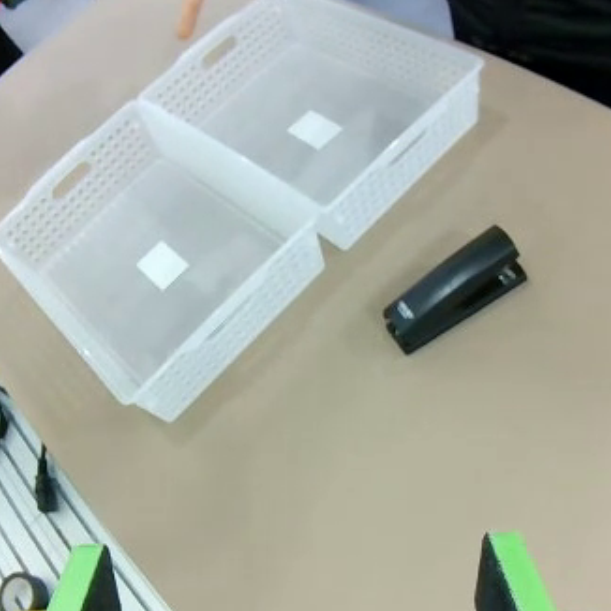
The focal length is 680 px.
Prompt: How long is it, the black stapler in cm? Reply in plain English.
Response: Around 11.5 cm long.

